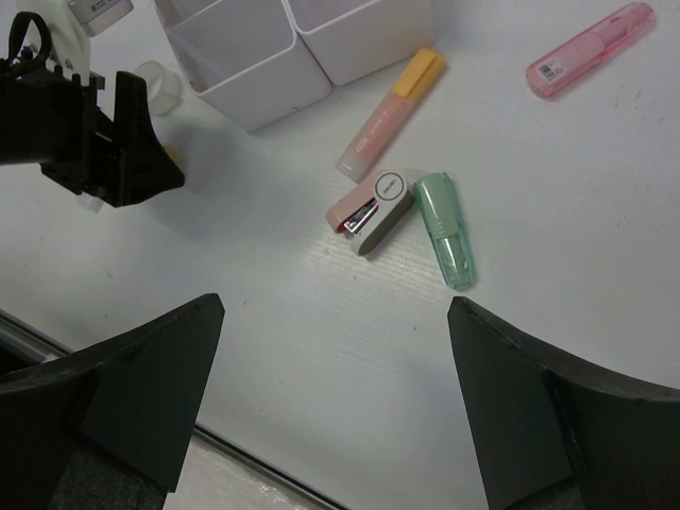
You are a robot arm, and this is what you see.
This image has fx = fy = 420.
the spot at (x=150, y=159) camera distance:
34 cm
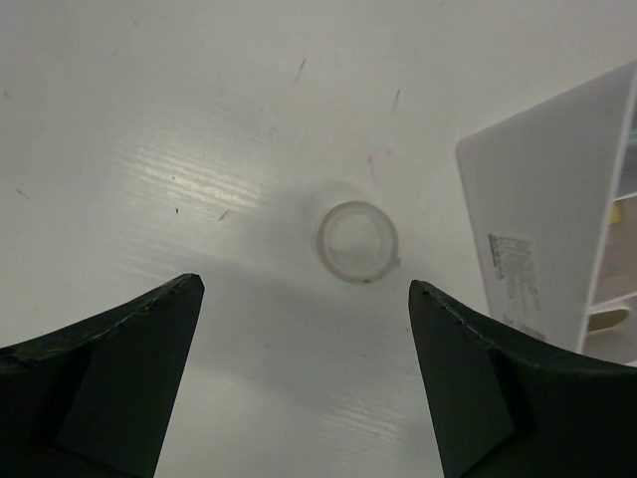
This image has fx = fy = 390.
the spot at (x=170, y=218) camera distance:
24 cm
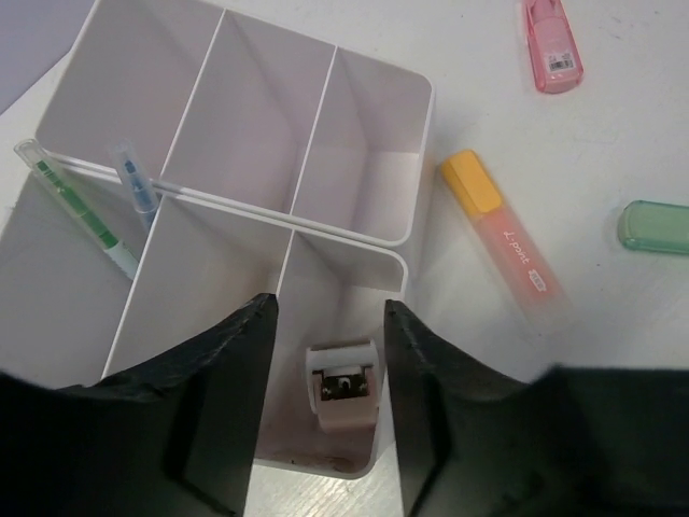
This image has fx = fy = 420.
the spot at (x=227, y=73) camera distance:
20 cm
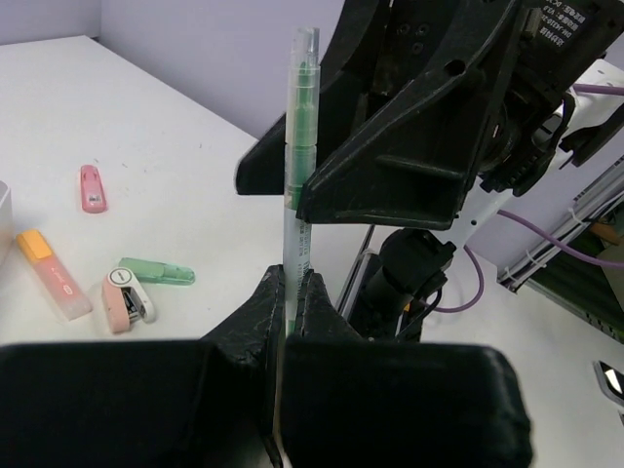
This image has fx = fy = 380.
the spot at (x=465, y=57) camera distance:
14 cm
